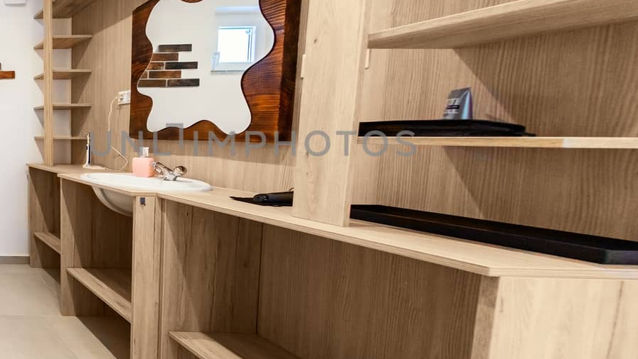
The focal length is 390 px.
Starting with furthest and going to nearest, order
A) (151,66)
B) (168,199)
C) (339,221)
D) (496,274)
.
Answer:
(151,66), (168,199), (339,221), (496,274)

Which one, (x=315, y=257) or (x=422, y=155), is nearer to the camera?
(x=422, y=155)

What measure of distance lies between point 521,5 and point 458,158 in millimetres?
453

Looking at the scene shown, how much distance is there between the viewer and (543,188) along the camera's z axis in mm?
1008

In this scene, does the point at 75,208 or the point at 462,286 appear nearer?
the point at 462,286

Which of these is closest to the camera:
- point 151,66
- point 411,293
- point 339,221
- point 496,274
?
point 496,274

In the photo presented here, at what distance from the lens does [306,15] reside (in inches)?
54.6

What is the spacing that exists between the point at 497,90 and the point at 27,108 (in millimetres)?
3384

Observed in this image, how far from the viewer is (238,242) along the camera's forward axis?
5.24 feet

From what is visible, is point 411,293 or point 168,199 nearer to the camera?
point 411,293

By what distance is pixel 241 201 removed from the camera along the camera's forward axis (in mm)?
1347

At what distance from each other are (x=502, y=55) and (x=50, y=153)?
3.08 metres

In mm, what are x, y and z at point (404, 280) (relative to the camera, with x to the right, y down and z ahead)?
(221, 277, 1223)

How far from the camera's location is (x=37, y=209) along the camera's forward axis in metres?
2.92

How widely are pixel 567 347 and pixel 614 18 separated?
619 mm

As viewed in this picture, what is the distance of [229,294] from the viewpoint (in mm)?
1618

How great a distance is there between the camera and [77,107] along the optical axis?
9.18 ft

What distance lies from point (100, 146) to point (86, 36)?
0.83m

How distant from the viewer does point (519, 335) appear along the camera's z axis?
77 centimetres

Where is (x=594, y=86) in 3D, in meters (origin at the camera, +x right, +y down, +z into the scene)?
(0.56, -0.20, 0.93)

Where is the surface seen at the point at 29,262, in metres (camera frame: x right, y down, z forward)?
(-2.49, 0.70, 3.04)

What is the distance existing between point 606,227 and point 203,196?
111cm

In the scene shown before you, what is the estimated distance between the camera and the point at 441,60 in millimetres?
1107
